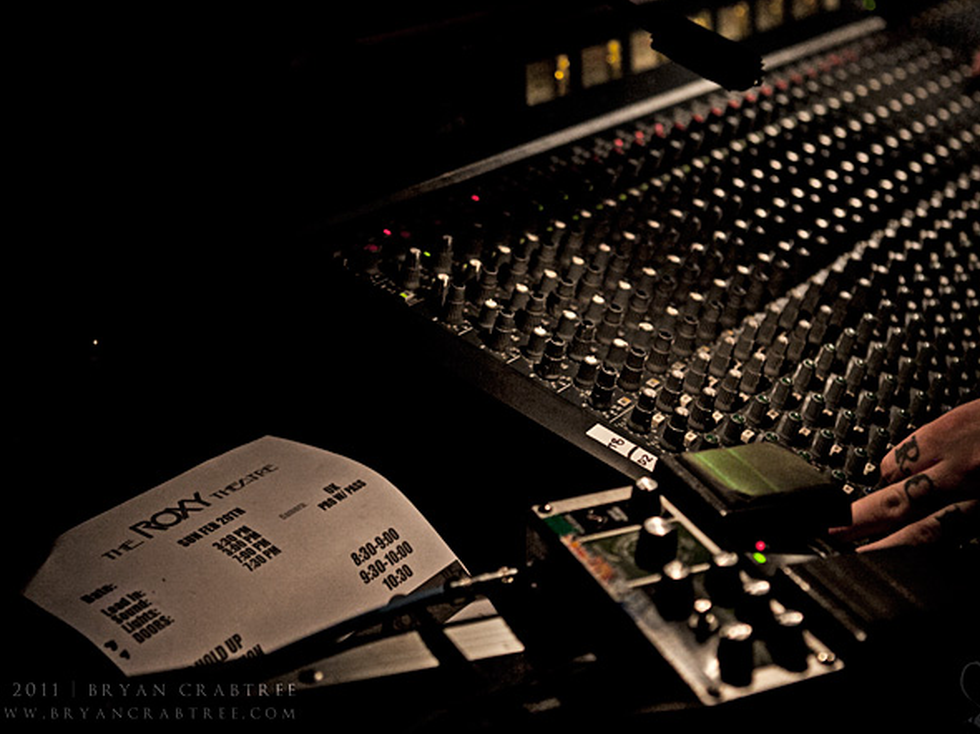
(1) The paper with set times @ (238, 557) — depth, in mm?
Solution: ~705 millimetres
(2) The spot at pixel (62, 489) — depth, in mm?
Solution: ~751 millimetres
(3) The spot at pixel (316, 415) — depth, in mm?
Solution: ~851 millimetres
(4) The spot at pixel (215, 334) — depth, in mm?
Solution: ~856 millimetres
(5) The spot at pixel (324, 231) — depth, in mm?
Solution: ~867 millimetres
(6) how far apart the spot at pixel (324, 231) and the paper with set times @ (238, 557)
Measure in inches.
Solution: ~10 inches
